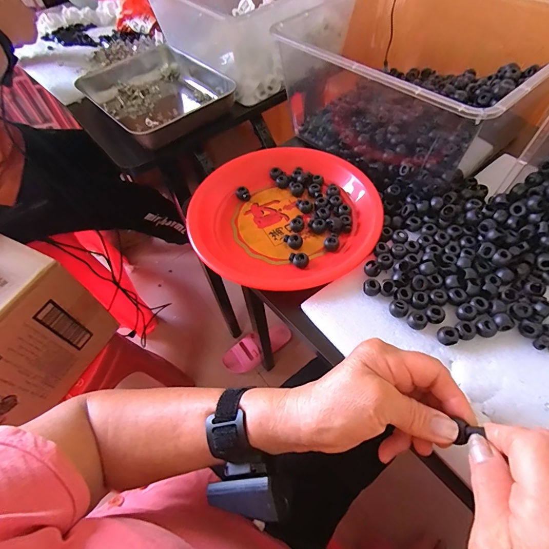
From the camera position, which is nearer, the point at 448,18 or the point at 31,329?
the point at 31,329

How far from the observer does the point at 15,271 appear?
0.513 meters

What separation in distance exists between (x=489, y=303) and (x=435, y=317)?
54 millimetres

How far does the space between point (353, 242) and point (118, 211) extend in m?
0.731

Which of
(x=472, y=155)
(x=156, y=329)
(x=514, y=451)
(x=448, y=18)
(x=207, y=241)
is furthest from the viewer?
(x=156, y=329)

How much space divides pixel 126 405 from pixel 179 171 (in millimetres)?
732

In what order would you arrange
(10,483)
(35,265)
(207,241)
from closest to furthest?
1. (10,483)
2. (207,241)
3. (35,265)

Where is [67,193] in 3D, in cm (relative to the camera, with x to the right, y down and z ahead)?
(-49.6, -19.5, 79.3)

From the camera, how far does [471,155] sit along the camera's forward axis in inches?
17.66

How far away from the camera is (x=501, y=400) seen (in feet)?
0.922

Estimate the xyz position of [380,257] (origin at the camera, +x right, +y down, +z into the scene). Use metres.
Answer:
(0.115, -0.019, 0.357)

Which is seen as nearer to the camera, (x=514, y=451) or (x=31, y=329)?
(x=514, y=451)

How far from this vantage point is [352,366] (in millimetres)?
240

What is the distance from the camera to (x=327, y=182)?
0.449m

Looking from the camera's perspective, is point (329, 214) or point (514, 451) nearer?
point (514, 451)

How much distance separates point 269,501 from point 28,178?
32.13 inches

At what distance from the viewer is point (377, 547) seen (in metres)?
0.788

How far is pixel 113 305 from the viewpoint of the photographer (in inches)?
37.18

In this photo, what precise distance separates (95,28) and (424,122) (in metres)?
0.844

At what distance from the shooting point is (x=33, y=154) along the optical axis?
75.4 cm

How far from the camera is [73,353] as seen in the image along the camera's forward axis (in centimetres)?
60.2

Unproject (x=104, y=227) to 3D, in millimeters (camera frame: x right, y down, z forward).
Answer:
(-458, -127, 892)

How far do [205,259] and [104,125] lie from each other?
18.14 inches
